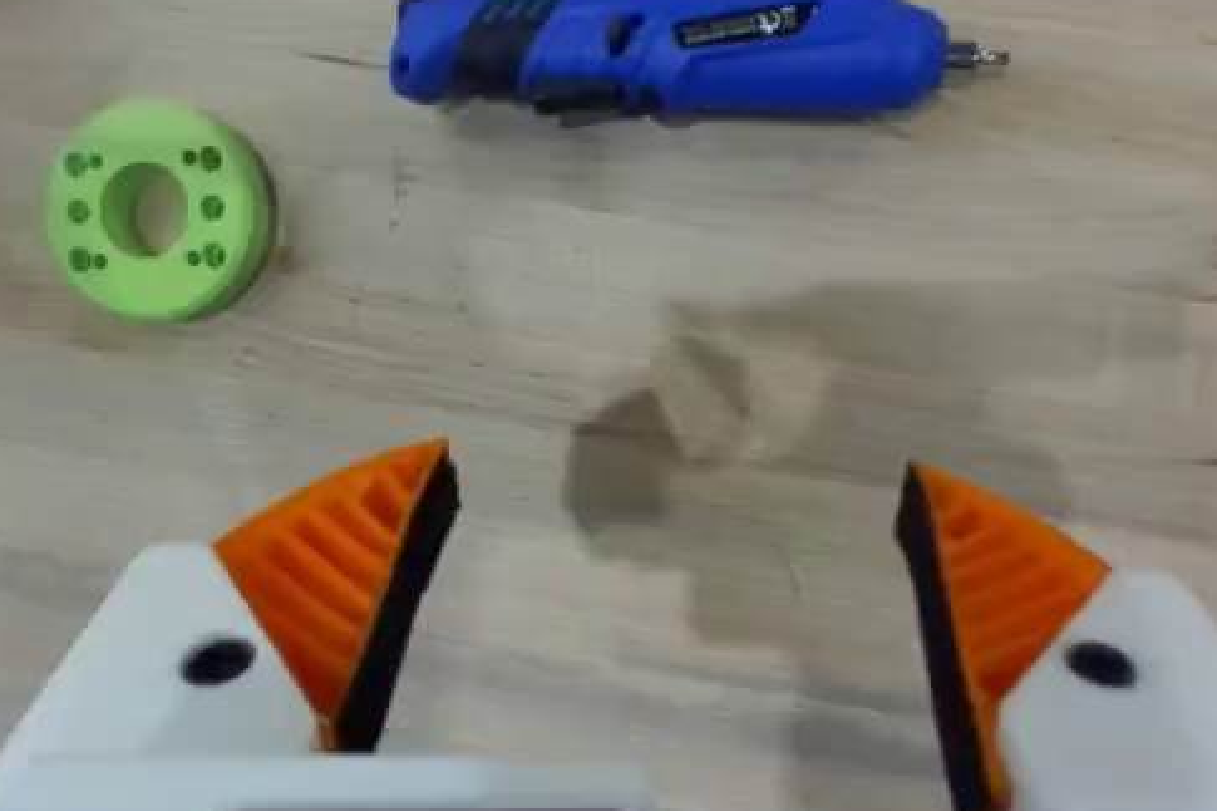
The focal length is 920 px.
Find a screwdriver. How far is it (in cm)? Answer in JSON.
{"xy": [668, 46], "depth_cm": 32.4}
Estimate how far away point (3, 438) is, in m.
0.403
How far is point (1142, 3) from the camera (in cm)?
34.8
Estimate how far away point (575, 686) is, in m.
0.382
